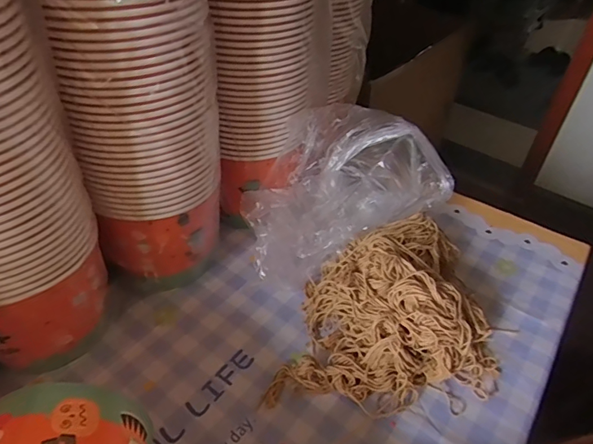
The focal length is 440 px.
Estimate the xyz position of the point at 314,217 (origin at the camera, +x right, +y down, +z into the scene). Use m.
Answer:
(0.024, -0.006, 0.581)

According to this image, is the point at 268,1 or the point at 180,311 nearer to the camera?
the point at 268,1

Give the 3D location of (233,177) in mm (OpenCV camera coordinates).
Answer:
(-84, -59, 590)

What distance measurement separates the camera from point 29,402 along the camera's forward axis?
323 mm

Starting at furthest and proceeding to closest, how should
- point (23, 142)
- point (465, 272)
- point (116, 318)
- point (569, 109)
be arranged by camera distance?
point (569, 109) → point (465, 272) → point (116, 318) → point (23, 142)

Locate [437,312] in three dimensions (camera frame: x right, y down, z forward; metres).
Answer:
(0.147, 0.095, 0.465)

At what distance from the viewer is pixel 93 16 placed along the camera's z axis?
13.07 inches

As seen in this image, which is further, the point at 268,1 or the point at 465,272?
the point at 465,272

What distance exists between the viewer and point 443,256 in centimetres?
58.3

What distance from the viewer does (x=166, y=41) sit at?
36.8 centimetres

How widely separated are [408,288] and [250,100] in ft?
0.913

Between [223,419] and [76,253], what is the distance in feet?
0.715

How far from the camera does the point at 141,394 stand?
46.7 cm

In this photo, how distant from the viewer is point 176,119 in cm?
41.6

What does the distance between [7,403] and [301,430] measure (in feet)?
0.850

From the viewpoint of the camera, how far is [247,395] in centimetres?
47.0

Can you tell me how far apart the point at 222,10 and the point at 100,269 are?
295 millimetres

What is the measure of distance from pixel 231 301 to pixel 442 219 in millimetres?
367

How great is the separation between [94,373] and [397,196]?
415mm

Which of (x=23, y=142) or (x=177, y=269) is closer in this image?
(x=23, y=142)

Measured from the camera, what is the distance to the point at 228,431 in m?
0.442

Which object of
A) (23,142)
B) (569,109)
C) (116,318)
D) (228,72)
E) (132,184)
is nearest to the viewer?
(23,142)

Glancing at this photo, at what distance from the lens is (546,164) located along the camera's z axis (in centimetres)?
200.7
